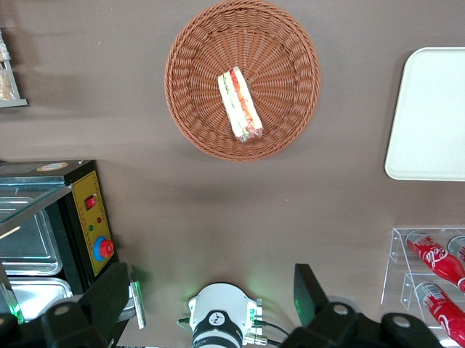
> Say how far the tool tip is from the sandwich. Measure in millimetres.
384
